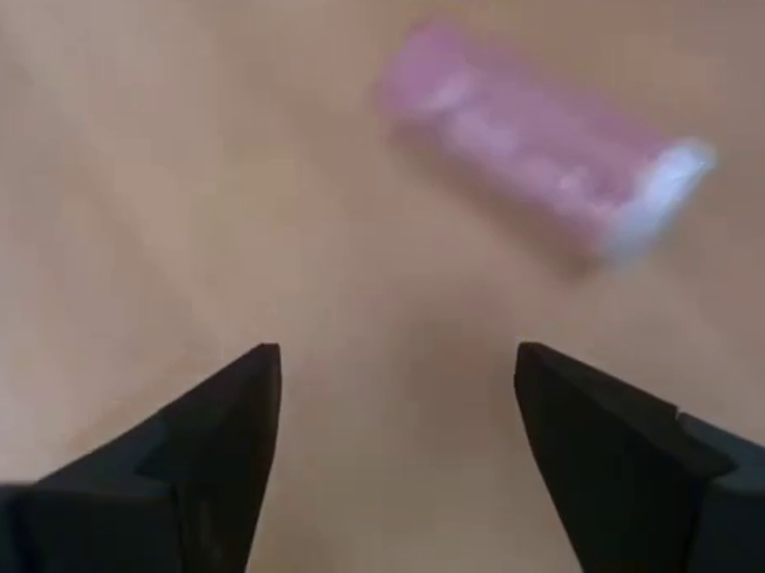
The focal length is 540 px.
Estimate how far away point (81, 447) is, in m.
0.132
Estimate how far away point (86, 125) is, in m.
0.143
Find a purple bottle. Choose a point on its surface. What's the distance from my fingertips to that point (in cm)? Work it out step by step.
Where the fingertips would meet: pixel (408, 367), depth ≈ 10.9 cm
Purple bottle: pixel (538, 134), depth ≈ 12.8 cm
Forward = object depth − fingertip depth = 12.8 − 10.9 = 1.9 cm
Right of the fingertips ≈ 3.3 cm
Down from the fingertips ≈ -5.2 cm
Distance = √(forward² + right² + down²) = √(1.9² + 3.3² + (-5.2)²) = 6.4 cm
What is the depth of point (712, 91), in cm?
12.4
